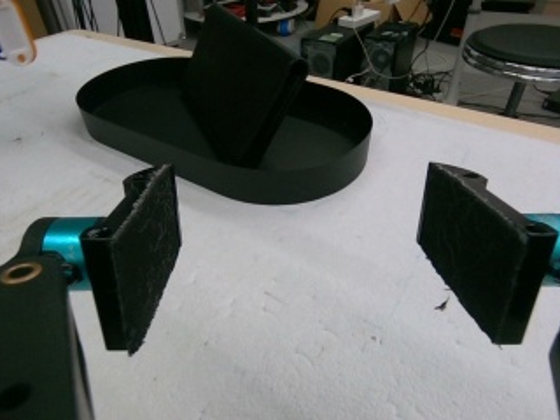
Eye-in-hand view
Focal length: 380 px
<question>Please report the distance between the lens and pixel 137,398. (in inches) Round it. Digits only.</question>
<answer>7</answer>
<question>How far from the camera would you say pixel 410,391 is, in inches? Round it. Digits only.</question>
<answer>7</answer>
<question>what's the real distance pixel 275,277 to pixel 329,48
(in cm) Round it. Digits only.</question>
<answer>151</answer>
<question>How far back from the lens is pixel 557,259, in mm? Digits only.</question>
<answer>81</answer>
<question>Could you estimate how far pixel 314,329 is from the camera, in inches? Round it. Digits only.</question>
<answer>8</answer>
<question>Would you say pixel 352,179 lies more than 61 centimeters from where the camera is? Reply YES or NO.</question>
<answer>NO.</answer>
